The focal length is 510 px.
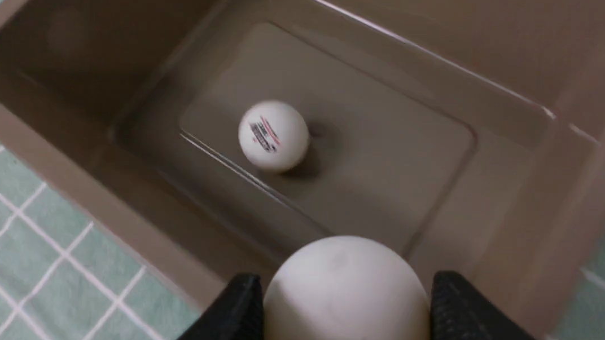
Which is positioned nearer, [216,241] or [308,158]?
[216,241]

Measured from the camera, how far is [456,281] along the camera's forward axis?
10.7 cm

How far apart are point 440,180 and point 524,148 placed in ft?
0.17

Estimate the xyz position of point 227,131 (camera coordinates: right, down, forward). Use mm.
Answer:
(-48, -25, 330)

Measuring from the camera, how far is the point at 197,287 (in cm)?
19.8

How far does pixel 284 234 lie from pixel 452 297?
0.657 feet

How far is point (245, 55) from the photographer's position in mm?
352

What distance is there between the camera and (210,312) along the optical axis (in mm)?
96

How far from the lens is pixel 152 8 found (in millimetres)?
337

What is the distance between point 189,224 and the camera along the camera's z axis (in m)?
0.26

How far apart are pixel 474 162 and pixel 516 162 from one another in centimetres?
2.3

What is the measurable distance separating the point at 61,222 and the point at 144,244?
5.61 inches

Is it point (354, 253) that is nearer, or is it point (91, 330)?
point (354, 253)

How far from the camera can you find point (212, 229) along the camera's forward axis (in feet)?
0.96

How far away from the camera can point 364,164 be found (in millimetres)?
303

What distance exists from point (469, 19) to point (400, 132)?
0.247ft

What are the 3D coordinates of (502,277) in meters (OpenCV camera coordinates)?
(0.086, 0.046, 0.215)

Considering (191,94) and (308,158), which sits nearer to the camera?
(308,158)

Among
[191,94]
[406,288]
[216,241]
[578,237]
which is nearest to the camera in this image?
[406,288]

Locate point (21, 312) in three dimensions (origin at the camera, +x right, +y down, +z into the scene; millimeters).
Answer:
(-162, 82, 304)

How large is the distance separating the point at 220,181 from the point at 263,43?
0.10 m

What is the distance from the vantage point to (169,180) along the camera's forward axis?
1.058 ft

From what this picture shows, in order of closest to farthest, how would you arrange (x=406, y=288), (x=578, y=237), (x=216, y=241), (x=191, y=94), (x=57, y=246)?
(x=406, y=288) → (x=578, y=237) → (x=216, y=241) → (x=57, y=246) → (x=191, y=94)
